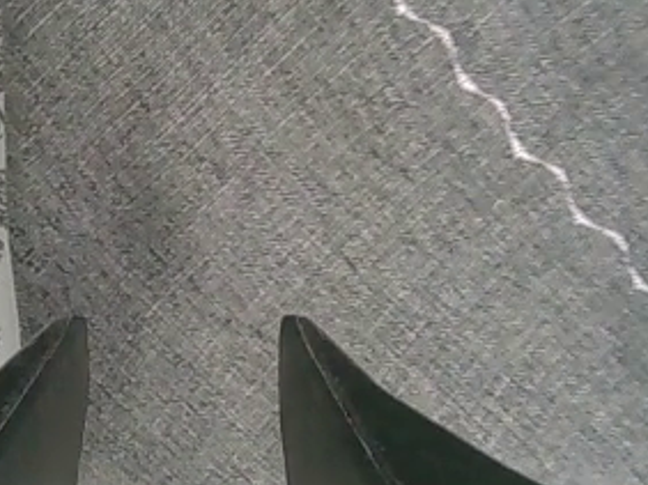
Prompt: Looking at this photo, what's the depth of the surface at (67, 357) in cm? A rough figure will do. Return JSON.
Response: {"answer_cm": 12}

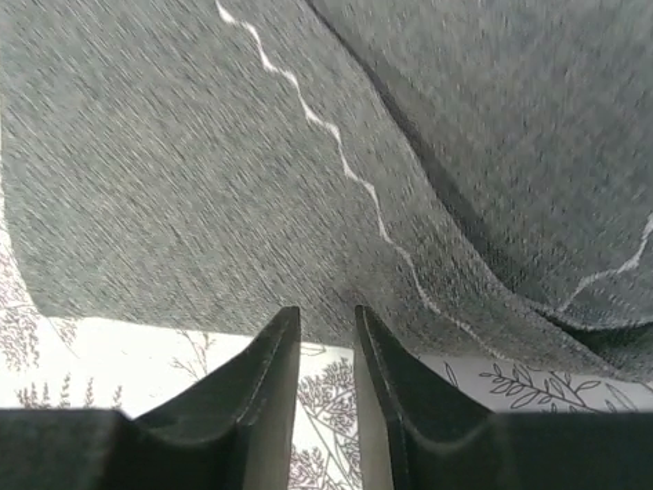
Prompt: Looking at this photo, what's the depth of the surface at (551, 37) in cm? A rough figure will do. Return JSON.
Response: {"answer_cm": 13}

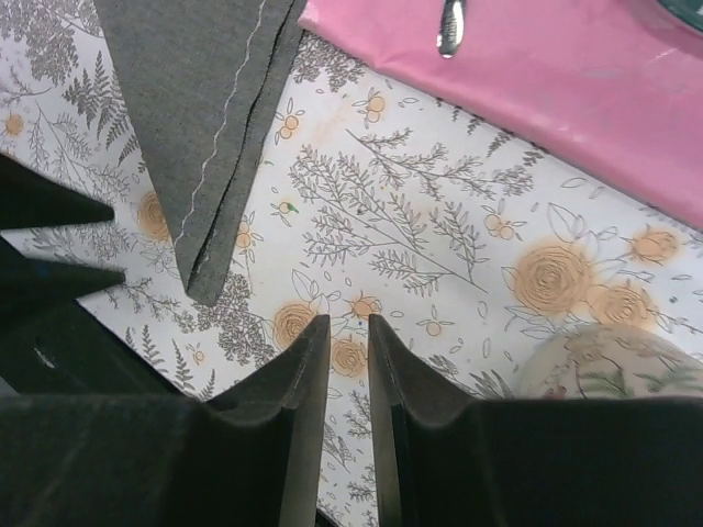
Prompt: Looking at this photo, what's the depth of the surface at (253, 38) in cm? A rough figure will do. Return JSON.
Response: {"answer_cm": 30}

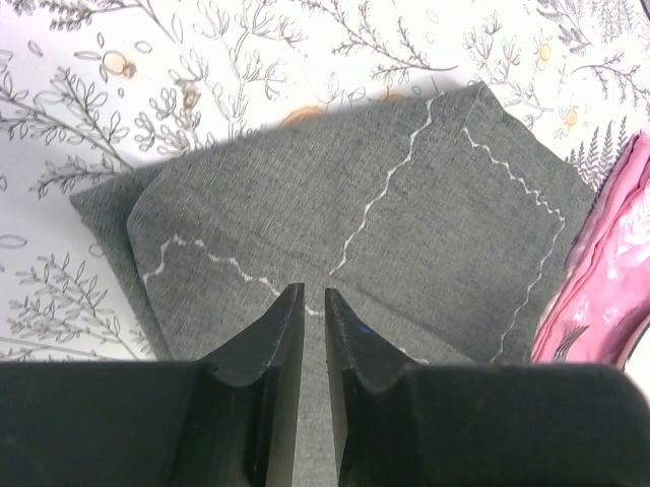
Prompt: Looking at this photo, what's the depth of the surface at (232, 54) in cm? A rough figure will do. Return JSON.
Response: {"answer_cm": 18}

